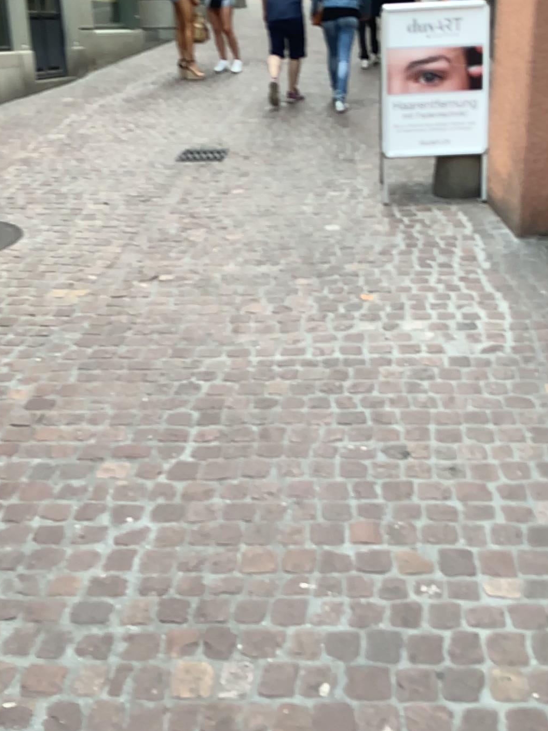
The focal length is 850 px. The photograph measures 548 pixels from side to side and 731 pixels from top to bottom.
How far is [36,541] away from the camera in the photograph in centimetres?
246

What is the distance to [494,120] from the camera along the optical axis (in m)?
4.60

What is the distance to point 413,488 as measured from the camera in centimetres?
259

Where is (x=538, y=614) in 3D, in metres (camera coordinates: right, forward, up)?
(0.65, 2.11, -0.61)

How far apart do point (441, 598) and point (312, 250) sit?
2605 mm

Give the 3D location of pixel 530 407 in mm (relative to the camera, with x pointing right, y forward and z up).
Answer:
(889, 2947, -146)

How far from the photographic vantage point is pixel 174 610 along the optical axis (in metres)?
2.20

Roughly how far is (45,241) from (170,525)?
2.77 meters

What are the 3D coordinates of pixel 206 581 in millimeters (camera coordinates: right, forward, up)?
(-175, 2286, -566)

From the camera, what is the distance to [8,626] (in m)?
2.16

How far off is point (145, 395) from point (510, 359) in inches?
54.8

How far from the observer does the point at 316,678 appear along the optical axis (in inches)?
77.8

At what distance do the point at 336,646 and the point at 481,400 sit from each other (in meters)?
1.25

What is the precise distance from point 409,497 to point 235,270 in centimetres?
203

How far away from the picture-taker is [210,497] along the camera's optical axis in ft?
8.55

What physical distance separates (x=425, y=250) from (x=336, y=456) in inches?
75.9

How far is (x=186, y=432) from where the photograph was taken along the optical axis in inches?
116

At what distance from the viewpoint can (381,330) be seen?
3.55 m
